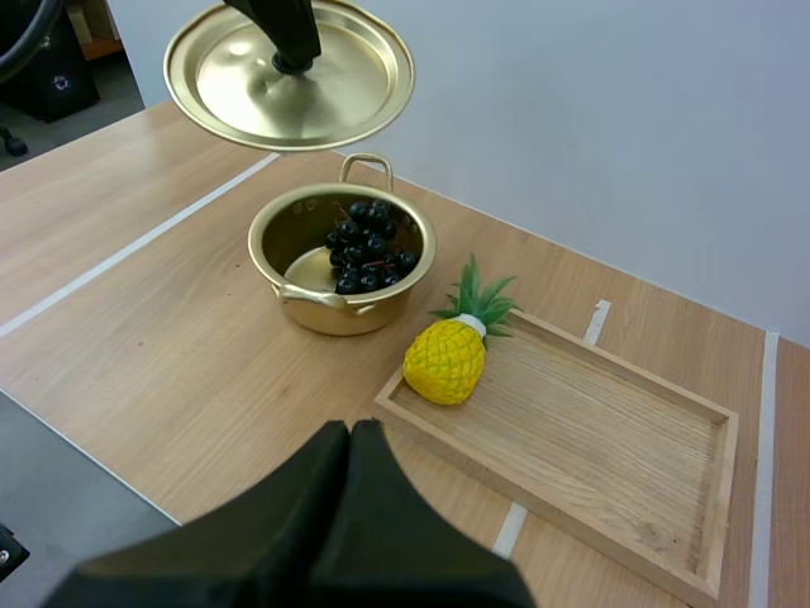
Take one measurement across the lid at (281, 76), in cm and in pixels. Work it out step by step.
True size ≈ 16.9 cm
Edges: (166, 76), (414, 76)
Apparent size = 414 - 166 = 248 px
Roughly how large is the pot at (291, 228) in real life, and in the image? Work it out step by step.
True size ≈ 15.9 cm
Edges: (307, 186), (392, 321)
Apparent size = √((392 - 307)² + (321 - 186)²) = 160 px
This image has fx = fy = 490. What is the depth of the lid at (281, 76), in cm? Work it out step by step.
Depth = focal length · true size / apparent size = 490 · 16.9 / 248 = 33.4 cm
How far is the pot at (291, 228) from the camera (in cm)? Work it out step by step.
Depth = focal length · true size / apparent size = 490 · 15.9 / 160 = 48.7 cm
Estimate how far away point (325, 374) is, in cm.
42.4
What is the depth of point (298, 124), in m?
0.327
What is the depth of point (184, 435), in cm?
37.4
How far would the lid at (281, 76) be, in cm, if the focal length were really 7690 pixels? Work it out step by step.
Depth = focal length · true size / apparent size = 7690 · 16.9 / 248 = 524.0 cm
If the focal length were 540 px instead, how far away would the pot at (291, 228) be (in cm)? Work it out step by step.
Depth = focal length · true size / apparent size = 540 · 15.9 / 160 = 53.7 cm
